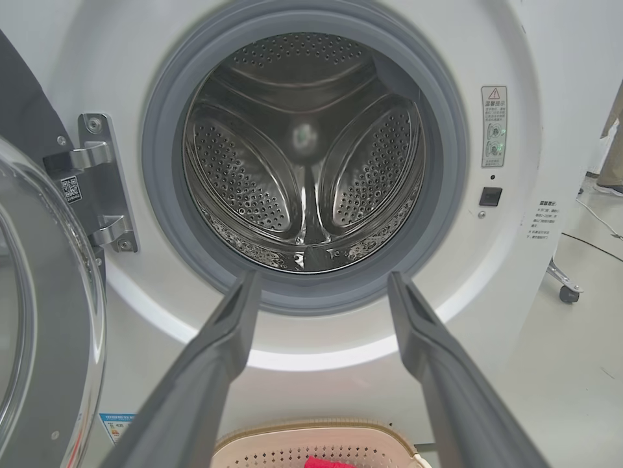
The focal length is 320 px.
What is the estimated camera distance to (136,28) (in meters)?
0.231

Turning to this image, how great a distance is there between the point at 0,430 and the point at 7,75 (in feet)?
0.686

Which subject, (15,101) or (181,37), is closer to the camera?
(15,101)

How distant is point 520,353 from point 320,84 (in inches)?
27.54

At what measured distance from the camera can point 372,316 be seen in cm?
36.1

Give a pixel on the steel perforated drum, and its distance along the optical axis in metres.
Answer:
(304,156), 0.555 metres

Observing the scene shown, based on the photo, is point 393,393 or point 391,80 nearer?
point 391,80

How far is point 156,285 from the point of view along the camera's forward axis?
32.9cm

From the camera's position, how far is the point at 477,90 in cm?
25.5

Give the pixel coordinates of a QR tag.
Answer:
(71, 190)

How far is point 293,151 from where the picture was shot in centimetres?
55.0

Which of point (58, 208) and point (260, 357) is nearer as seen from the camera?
point (58, 208)

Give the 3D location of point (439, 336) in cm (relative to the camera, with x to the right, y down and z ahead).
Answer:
(2.7, 2.2, 6.6)

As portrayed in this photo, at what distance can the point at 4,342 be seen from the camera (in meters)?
0.190

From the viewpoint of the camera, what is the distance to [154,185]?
28.3cm

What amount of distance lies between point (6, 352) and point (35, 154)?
123mm

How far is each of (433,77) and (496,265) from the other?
0.199 metres

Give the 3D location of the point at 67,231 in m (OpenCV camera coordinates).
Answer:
(-0.117, -0.001, 0.154)

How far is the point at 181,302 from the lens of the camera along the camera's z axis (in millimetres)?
341
